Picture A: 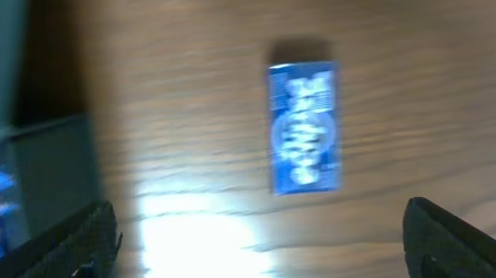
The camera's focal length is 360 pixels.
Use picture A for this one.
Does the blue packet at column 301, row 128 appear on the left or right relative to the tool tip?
I'm going with right.

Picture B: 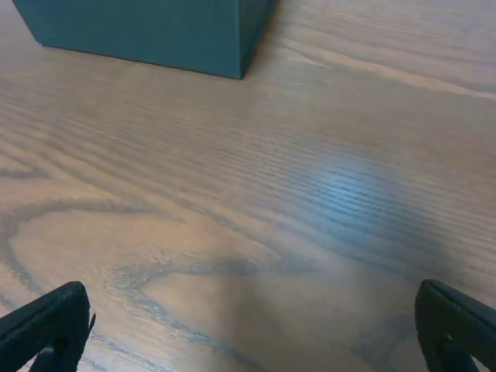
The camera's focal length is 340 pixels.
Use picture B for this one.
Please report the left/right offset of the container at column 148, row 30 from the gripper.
Estimate: 0.080 m left.

